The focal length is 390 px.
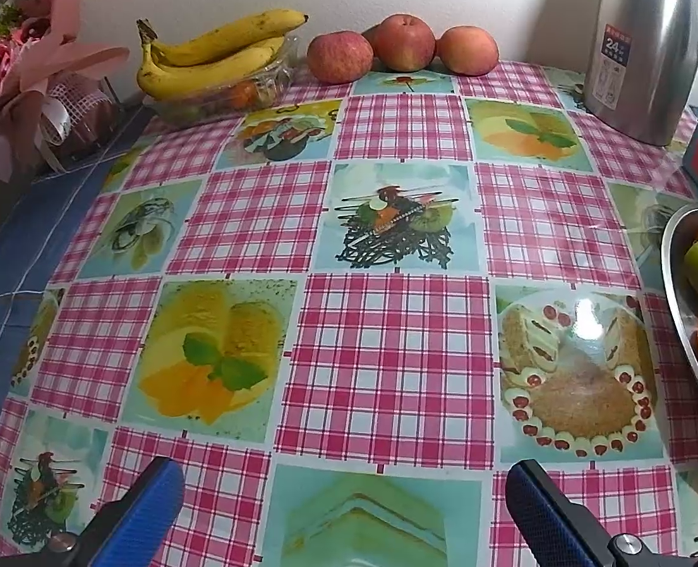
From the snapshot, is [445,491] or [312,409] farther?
[312,409]

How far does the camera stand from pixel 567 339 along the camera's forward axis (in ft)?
0.71

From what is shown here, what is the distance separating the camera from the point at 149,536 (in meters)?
0.07

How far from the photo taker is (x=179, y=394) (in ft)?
0.76

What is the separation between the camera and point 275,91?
1.359ft

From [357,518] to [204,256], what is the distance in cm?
22.5

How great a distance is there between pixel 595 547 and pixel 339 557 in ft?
0.48

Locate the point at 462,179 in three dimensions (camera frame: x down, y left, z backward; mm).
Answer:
(-89, -93, -308)

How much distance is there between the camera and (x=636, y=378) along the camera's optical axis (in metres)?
0.19

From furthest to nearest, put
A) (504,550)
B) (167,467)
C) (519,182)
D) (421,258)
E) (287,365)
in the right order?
(519,182) > (421,258) > (287,365) > (504,550) > (167,467)

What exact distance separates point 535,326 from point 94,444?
1.027 feet

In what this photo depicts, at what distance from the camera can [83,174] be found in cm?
44.5

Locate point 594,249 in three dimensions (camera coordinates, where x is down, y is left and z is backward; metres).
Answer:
(-0.033, -0.185, -0.252)

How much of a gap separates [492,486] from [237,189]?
31.1 cm

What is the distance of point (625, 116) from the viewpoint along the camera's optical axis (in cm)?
32.3

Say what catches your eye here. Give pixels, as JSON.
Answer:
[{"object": "pink bouquet", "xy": [18, 85]}, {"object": "steel thermos", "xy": [644, 28]}]

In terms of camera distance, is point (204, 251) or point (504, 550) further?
point (204, 251)

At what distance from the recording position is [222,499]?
0.612 ft
